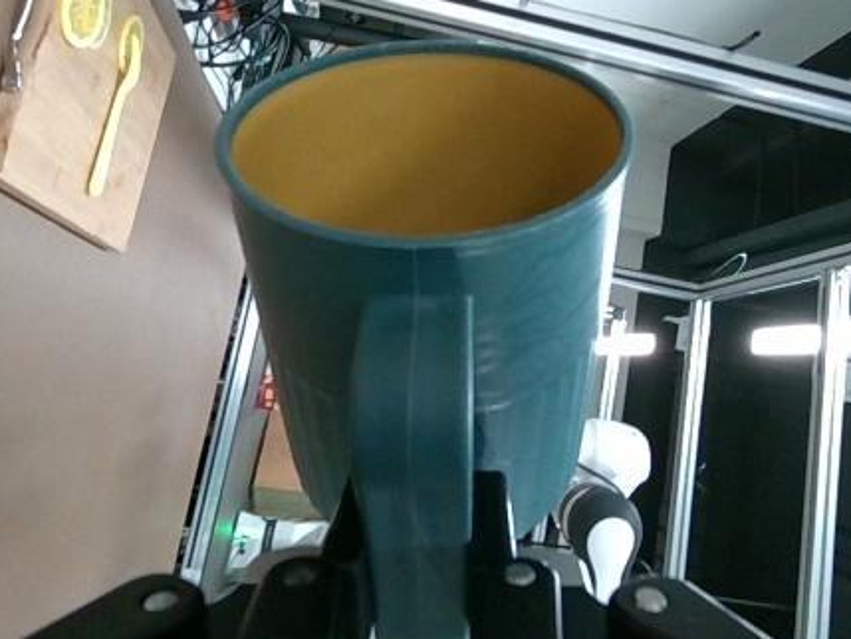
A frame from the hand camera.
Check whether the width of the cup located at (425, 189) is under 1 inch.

Nope.

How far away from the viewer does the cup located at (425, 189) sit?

The camera is 0.187 meters from the cup located at (425, 189).

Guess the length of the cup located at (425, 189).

Probably 0.106 meters.

